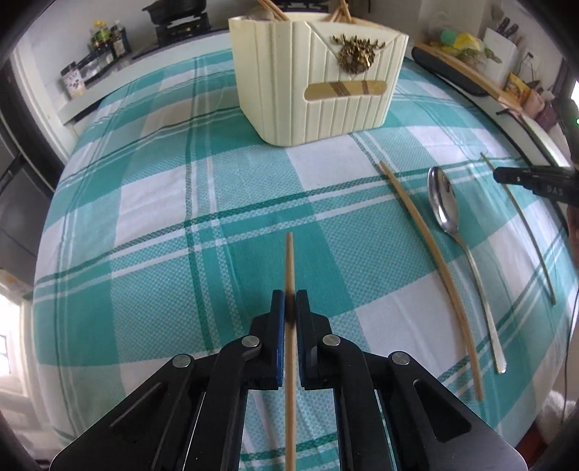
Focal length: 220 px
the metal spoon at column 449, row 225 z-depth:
16.2 cm
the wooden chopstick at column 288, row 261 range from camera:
14.4 cm
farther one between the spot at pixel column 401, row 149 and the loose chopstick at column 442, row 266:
the spot at pixel column 401, row 149
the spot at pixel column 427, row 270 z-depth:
14.8 cm
